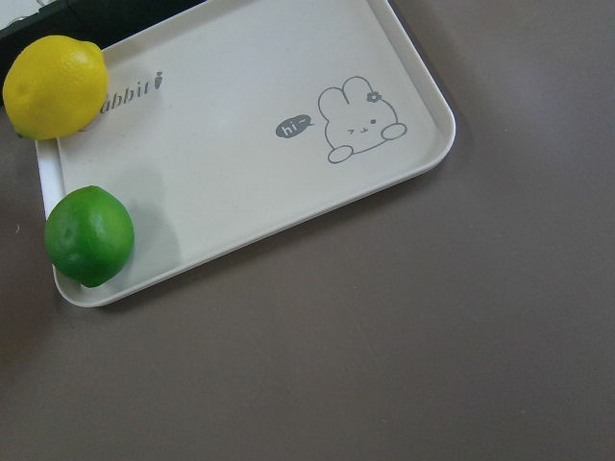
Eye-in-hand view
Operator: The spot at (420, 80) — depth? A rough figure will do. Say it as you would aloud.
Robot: Thirty-three centimetres.
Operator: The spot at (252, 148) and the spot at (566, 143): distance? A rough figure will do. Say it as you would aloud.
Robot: Twenty-two centimetres.
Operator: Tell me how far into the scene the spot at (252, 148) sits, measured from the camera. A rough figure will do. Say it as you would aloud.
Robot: Thirty-four centimetres.
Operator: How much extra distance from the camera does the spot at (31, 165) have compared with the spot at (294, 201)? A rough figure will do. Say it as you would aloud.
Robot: Six centimetres.
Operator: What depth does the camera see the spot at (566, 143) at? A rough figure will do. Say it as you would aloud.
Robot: Thirty centimetres.
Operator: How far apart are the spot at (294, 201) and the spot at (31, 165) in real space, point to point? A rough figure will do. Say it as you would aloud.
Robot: Twenty-four centimetres.
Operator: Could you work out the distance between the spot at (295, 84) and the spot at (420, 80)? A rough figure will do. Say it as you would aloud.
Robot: Ten centimetres.
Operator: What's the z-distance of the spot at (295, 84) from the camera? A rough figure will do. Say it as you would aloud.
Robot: Thirty-five centimetres.
